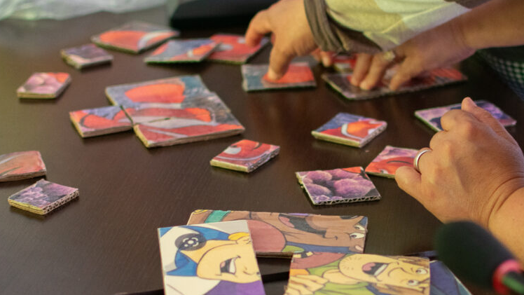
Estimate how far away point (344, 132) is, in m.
1.026
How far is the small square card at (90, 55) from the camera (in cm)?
126.3
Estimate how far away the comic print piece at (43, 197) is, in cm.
84.3
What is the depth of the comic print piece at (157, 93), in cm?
112.2
